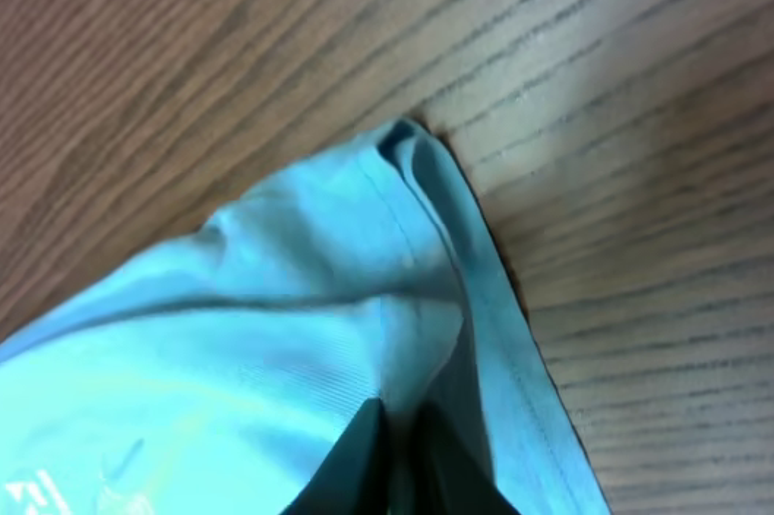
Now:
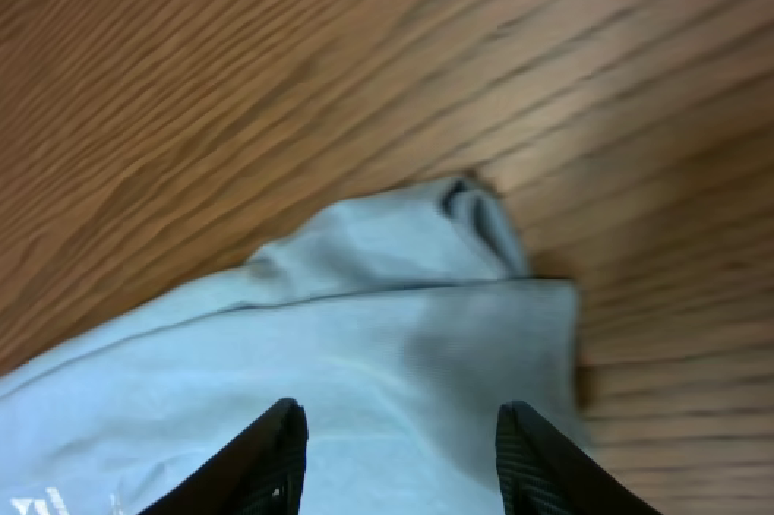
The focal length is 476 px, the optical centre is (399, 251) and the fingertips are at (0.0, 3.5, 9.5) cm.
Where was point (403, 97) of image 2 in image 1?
[339, 38]
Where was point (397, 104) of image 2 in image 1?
[333, 47]
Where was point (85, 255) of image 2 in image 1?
[42, 232]
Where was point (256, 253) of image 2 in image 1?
[209, 220]
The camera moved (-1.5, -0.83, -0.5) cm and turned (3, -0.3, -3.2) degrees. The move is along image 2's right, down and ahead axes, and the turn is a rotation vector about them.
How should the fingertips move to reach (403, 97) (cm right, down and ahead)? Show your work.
Match in image 1: (339, 38)
Lens distortion: small
Without the rotation = (339, 38) rotated by (-3, 0.3, 3.2) degrees = (354, 65)
Parallax in x = 354 - 403 = -49 px
Pixels from centre = 354 - 399 = -45 px
Depth = (focal length * move right - pixels from centre * move ahead) / parallax = (476 * (-1.5) - (-45) * (-0.5)) / (-49) = (-714 - 22.5) / (-49) = -736.5 / (-49) = 15.0 cm
Right of the camera = (x - centre x) * depth / focal length = (403 - 399) * 15.0 / 476 = 0.1 cm
Down from the camera = (y - centre y) * depth / focal length = (97 - 251) * 15.0 / 476 = -4.9 cm
From the fingertips = (right, down, depth) - fingertips = (0.1, -4.9, 15.0) - (0.0, 3.5, 9.5) = (0.1, -8.4, 5.5) cm
Between the fingers? no
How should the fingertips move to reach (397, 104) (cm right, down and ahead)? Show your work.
Match in image 1: (333, 47)
Lens distortion: small
Without the rotation = (333, 47) rotated by (-3, 0.3, 3.2) degrees = (347, 73)
Parallax in x = 347 - 397 = -50 px
Pixels from centre = 347 - 399 = -52 px
Depth = (focal length * move right - pixels from centre * move ahead) / parallax = (476 * (-1.5) - (-52) * (-0.5)) / (-50) = (-714 - 26) / (-50) = -740 / (-50) = 14.8 cm
Right of the camera = (x - centre x) * depth / focal length = (397 - 399) * 14.8 / 476 = -0.1 cm
Down from the camera = (y - centre y) * depth / focal length = (104 - 251) * 14.8 / 476 = -4.6 cm
From the fingertips = (right, down, depth) - fingertips = (-0.1, -4.6, 14.8) - (0.0, 3.5, 9.5) = (-0.1, -8.1, 5.3) cm
Between the fingers? no
